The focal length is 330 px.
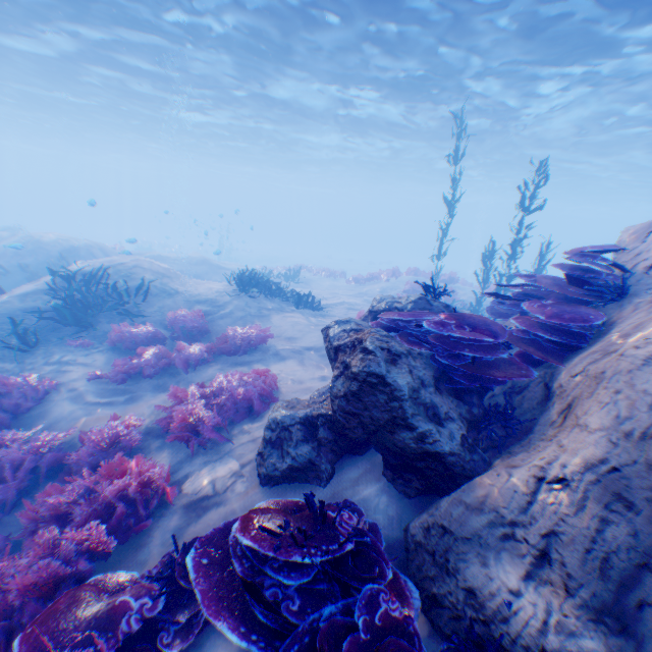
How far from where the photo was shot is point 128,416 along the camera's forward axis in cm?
619

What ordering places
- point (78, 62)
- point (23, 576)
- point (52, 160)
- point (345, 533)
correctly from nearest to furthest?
point (345, 533), point (23, 576), point (78, 62), point (52, 160)

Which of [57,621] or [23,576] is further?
[23,576]

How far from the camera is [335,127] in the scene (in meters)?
26.5

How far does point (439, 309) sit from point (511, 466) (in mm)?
3714

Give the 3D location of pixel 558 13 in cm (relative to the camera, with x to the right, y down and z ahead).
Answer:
(783, -1050, 1096)

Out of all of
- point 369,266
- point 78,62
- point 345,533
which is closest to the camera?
point 345,533

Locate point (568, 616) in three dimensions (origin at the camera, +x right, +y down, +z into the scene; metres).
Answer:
(1.71, 2.05, 2.29)

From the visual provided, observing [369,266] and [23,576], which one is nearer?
[23,576]

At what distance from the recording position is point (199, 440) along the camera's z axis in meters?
5.46

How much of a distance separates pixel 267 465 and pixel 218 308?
25.4ft

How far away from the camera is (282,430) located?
4531 mm

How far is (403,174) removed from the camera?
45.1 m

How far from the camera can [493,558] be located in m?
2.68

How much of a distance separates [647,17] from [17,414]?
20961mm

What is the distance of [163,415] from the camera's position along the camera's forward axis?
6.21 m

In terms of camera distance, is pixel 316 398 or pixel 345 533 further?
pixel 316 398

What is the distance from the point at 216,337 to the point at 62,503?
5361 mm

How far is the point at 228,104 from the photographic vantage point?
2344 cm

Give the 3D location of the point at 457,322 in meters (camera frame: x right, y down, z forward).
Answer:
(1.80, -0.05, 4.44)

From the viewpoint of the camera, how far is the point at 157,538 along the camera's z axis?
4.05 m

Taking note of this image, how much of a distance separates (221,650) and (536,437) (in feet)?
11.9

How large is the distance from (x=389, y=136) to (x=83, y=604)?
31377 mm
